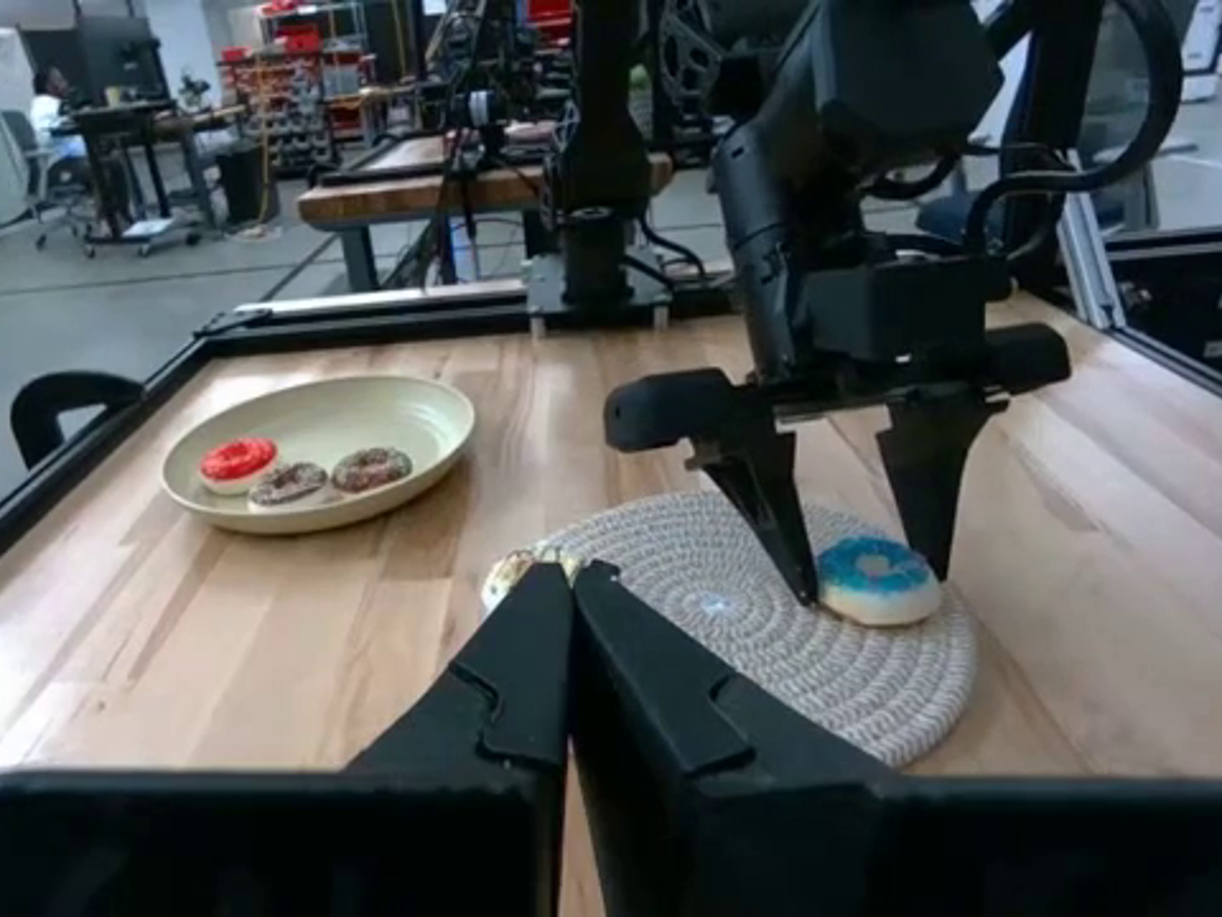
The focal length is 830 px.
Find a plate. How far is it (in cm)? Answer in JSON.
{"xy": [324, 419], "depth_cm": 61.1}
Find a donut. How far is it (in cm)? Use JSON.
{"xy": [879, 582], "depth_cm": 34.7}
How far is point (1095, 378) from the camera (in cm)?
54.9
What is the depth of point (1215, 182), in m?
2.906
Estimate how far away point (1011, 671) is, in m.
0.327
